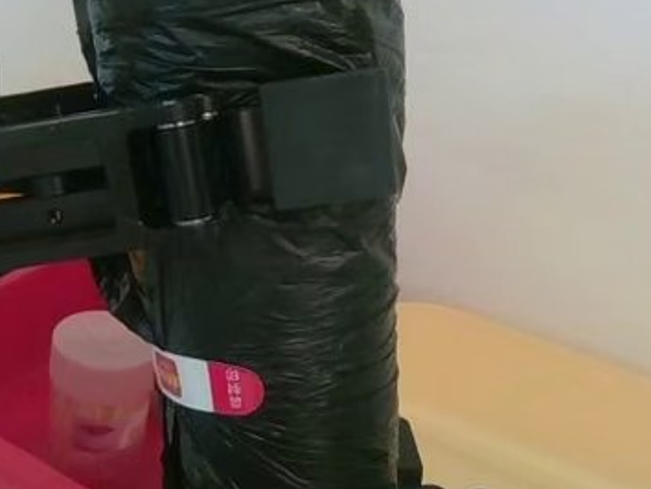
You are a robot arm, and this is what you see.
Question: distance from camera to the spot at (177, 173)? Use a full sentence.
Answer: The estimated depth of the spot at (177, 173) from the camera is 10.1 cm.

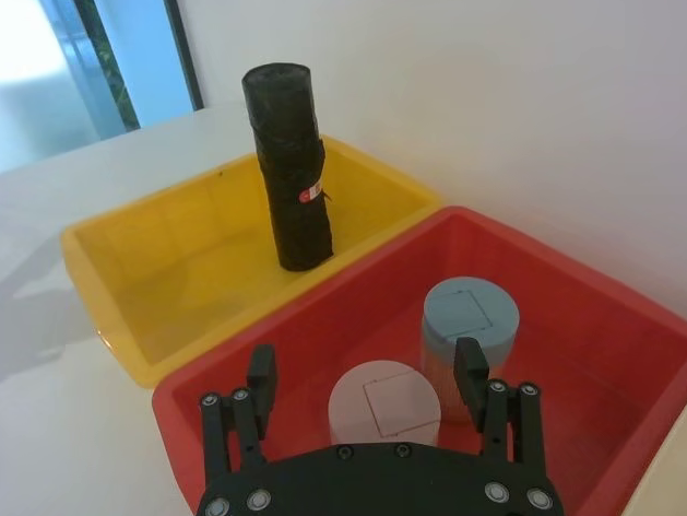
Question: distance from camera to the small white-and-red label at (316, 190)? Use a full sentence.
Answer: The estimated depth of the small white-and-red label at (316, 190) from the camera is 33.4 cm.

